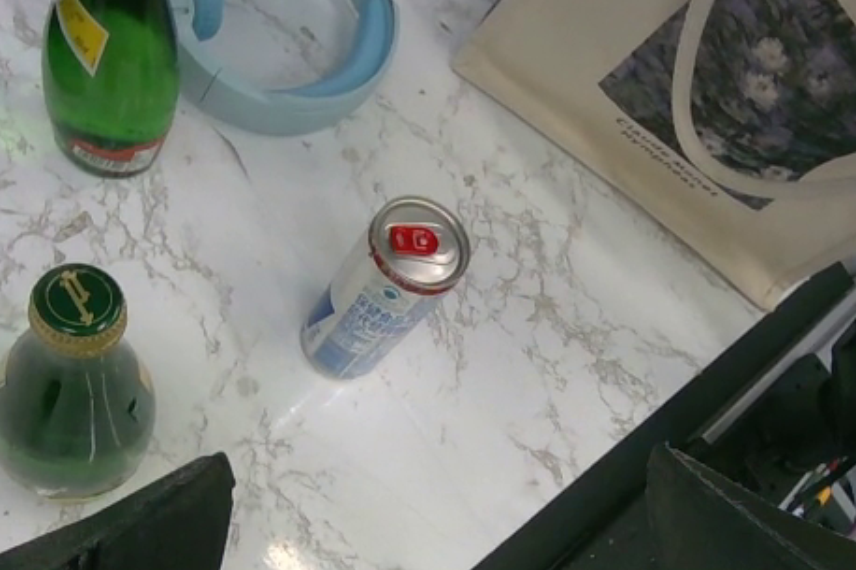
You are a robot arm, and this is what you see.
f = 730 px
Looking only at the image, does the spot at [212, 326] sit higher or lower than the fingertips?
Higher
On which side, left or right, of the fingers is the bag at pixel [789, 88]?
Right
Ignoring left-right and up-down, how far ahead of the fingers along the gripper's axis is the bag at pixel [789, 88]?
35.5 centimeters
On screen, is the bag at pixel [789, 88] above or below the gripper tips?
Above
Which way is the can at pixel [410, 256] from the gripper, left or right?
Left
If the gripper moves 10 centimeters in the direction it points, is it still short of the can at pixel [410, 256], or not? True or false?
True
